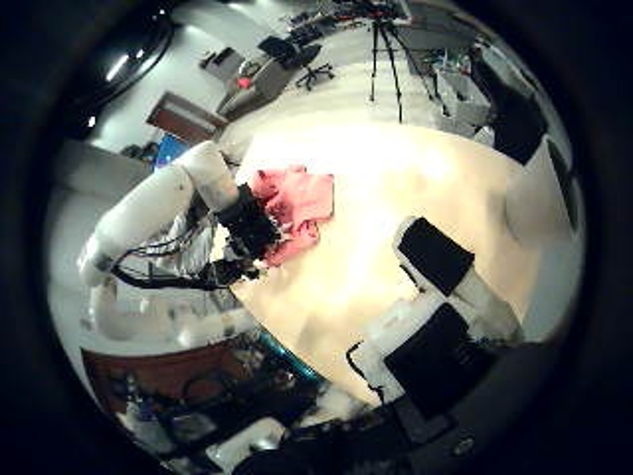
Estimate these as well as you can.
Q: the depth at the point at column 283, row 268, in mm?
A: 463
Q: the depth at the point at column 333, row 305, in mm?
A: 361
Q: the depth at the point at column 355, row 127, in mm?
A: 403
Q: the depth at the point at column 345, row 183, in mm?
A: 396
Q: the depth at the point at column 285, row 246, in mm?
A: 449
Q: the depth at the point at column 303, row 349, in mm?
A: 380
